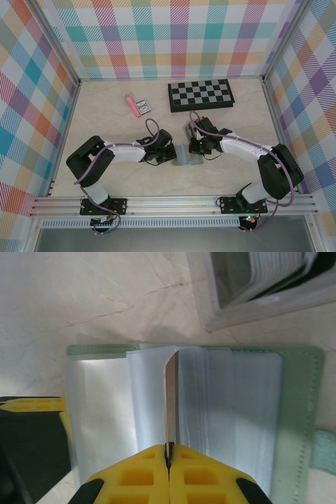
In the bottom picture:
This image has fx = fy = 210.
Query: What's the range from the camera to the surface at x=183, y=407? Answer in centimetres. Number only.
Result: 12.6
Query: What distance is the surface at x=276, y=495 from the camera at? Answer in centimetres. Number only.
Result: 12.1
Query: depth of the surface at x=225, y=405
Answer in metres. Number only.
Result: 0.121
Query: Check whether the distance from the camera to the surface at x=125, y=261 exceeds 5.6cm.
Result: Yes
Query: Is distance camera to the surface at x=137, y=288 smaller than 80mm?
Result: No
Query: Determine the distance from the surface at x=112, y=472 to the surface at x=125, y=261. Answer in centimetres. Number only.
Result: 12.3
